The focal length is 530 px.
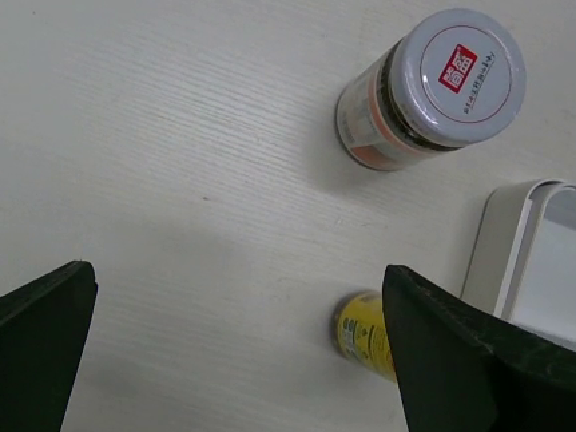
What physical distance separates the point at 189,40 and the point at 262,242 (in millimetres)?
126

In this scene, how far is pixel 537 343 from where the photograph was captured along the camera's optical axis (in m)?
0.091

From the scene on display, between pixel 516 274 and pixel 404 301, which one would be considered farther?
pixel 516 274

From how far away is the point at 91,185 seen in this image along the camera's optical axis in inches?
11.36

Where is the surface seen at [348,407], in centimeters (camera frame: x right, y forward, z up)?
(3.6, 31.5, -11.4)

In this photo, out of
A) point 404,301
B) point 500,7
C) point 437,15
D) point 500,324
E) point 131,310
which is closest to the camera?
point 500,324

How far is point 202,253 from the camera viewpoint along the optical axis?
0.300 meters

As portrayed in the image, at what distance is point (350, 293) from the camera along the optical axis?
31.9 cm

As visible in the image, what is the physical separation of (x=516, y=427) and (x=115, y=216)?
0.254 m

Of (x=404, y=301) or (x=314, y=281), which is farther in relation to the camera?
(x=314, y=281)

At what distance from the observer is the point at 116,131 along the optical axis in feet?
0.962

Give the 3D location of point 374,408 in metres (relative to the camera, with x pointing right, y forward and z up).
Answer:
(0.052, 0.318, -0.116)

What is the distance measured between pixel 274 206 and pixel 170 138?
0.238 feet

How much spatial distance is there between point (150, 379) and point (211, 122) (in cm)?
15.1

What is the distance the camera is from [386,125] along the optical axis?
0.850 feet

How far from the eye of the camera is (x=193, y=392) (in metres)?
0.295

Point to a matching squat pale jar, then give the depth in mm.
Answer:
(435,88), 233 mm

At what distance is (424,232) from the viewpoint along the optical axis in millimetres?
331
